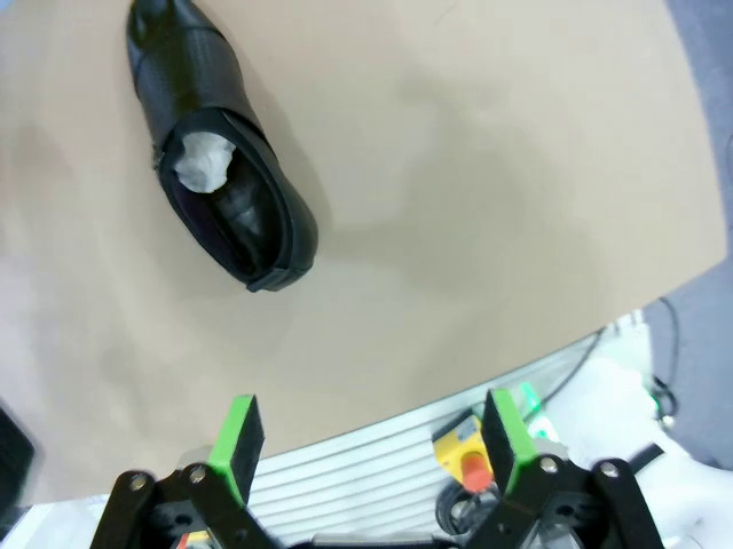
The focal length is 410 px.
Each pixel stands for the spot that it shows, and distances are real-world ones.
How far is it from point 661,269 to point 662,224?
0.046 meters

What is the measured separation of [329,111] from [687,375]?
1.896 meters

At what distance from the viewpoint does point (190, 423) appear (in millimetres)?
397

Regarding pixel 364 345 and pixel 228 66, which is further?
pixel 364 345

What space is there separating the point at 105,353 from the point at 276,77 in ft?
1.051

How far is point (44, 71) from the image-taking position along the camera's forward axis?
28.1 centimetres

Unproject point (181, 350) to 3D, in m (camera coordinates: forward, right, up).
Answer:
(0.370, -0.177, -0.064)

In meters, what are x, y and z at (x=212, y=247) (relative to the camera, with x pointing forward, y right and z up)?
(0.261, -0.101, 0.024)

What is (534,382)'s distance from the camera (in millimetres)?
521

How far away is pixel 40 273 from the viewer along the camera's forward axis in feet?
1.133

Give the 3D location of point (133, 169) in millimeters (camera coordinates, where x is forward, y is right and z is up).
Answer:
(316, -204, 100)

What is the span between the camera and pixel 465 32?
0.931 feet

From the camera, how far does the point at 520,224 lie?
0.333 m

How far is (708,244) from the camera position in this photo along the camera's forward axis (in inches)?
13.21

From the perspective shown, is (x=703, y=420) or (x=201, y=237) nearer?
(x=201, y=237)

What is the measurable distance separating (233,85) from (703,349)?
6.447 feet

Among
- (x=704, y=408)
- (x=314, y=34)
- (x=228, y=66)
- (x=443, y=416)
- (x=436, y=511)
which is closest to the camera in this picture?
(x=228, y=66)

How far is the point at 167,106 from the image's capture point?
0.235 meters

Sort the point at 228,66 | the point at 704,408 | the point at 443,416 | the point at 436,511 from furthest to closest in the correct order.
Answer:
the point at 704,408, the point at 436,511, the point at 443,416, the point at 228,66

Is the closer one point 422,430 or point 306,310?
point 306,310

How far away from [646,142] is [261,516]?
754 millimetres

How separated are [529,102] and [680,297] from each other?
1495 millimetres

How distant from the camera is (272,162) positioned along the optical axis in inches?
9.79
